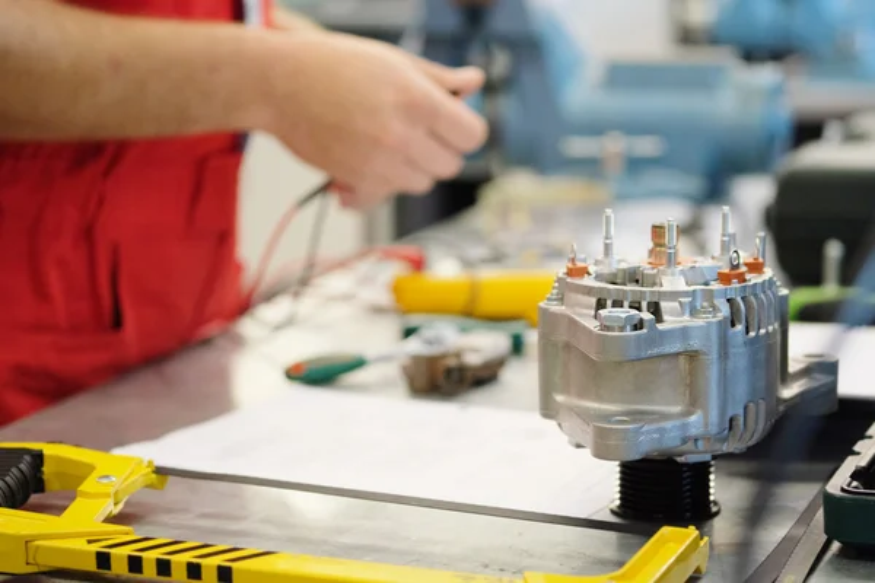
Prompt: How far does the black cable at (312,245) lie from the point of view of this shot (m)? Roughly is fine. Answer in JSON.
Response: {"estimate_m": 1.8}

Prompt: How far does the red wire at (270,252) lie from the point of view of this shot (m)? Roughly is fine. Answer in JSON.
Response: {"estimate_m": 1.8}

Prompt: How far does the yellow plastic tool at (476,293) lie from the point of view of this shot (m)? Roughly is fine. Answer in JSON.
Response: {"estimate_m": 1.6}

Prompt: How far does the screwdriver at (358,360) lie from the point of view of this shot (m)? Roughly is fine. Answer in JSON.
Response: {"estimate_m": 1.5}

Prompt: How far does the alternator housing at (673,356) lie from the point of view of this shot (m)? Roughly is fine. Answer in JSON.
Response: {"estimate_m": 1.1}

Prompt: Across, is the alternator housing at (673,356) bigger than 0.1 m? Answer in JSON.
Response: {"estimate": true}

